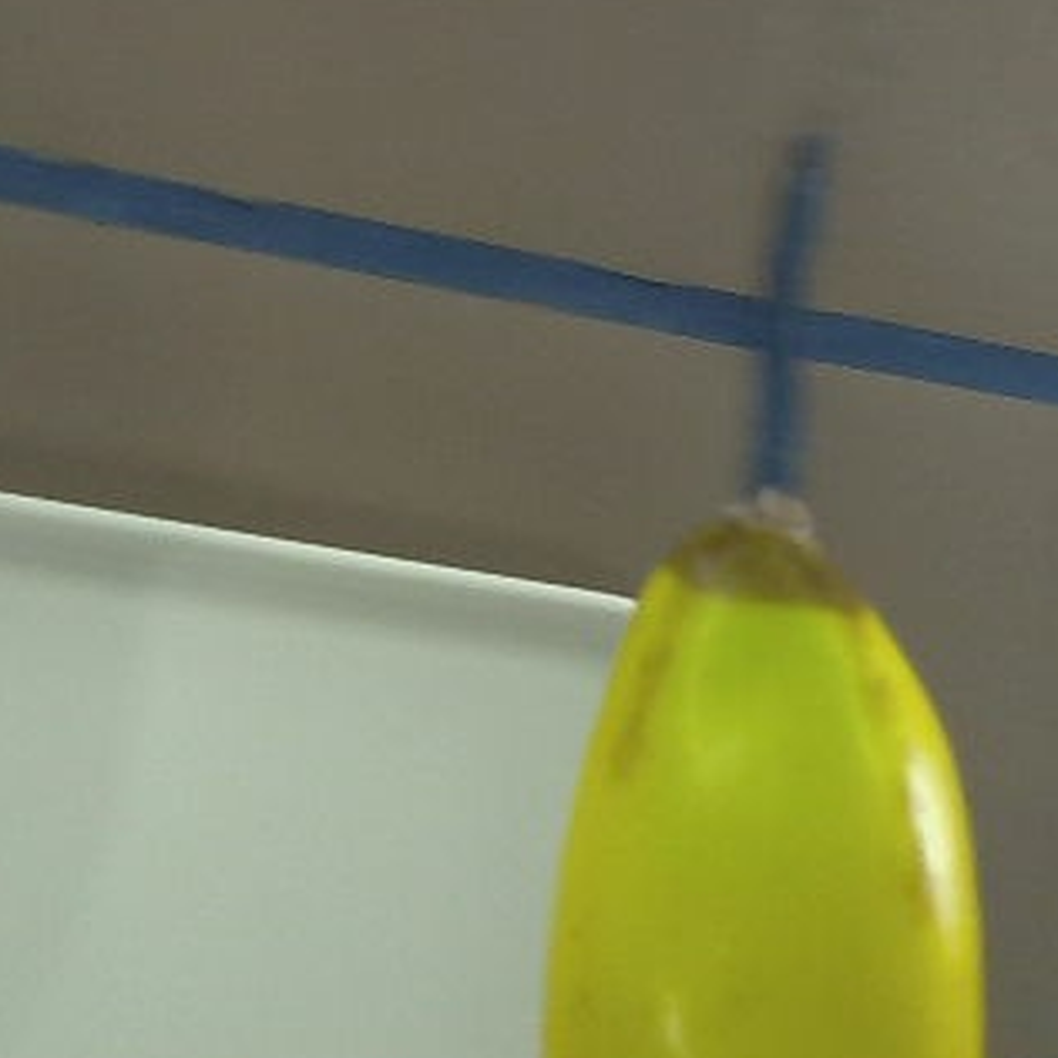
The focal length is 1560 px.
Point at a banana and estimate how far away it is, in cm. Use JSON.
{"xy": [767, 968], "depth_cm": 12.5}
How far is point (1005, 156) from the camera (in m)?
0.326
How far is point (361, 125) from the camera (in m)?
0.294
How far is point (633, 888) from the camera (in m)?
0.133
